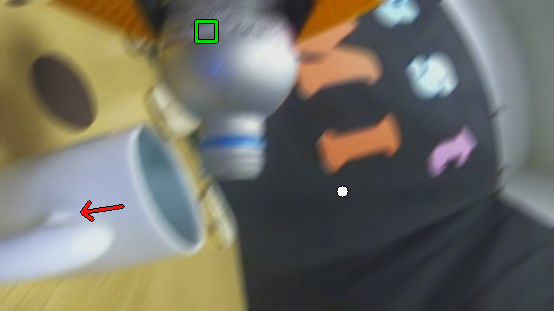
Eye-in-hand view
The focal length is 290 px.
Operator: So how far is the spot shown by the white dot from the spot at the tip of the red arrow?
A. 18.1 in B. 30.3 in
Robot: B
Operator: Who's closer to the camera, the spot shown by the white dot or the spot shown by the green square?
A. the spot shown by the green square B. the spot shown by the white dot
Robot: A
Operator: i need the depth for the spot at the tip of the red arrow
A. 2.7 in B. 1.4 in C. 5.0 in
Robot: A
